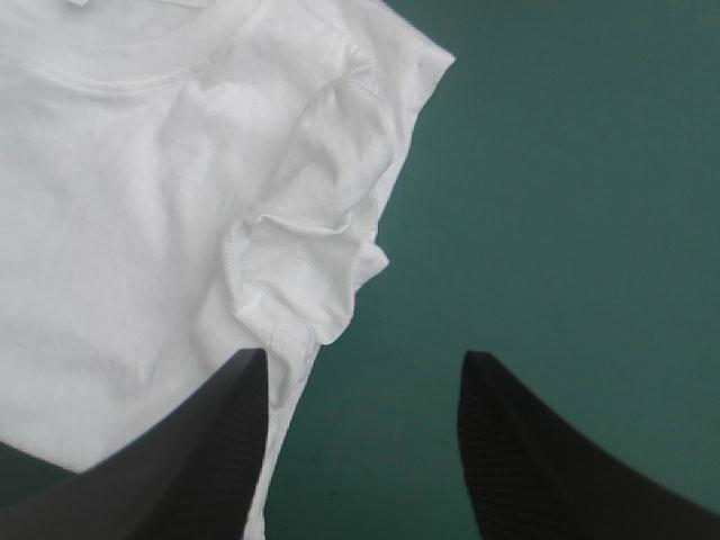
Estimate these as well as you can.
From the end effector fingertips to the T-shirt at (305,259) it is 0.18 meters.
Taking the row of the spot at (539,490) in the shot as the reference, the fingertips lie above it.
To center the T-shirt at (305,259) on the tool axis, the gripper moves 0.03 meters left and 0.04 meters down.
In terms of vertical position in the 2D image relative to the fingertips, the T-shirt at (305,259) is further up.
